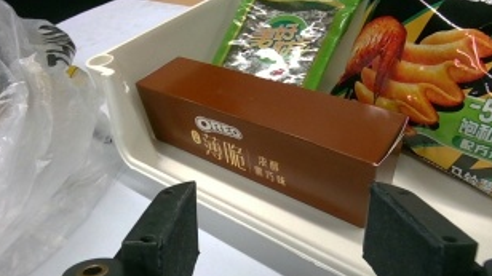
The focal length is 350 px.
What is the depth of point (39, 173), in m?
0.196
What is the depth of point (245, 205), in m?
0.230
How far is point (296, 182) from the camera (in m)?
0.215
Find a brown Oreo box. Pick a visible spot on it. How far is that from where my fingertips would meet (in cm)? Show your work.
Where the fingertips would meet: at (280, 211), depth: about 11.2 cm
Brown Oreo box: at (309, 141), depth: about 18.6 cm
Forward = object depth - fingertip depth = 18.6 - 11.2 = 7.4 cm
Right of the fingertips: about 2.1 cm
Down from the fingertips: about -3.2 cm
Distance = sqrt(forward^2 + right^2 + down^2) = sqrt(7.4^2 + 2.1^2 + (-3.2)^2) = 8.3 cm
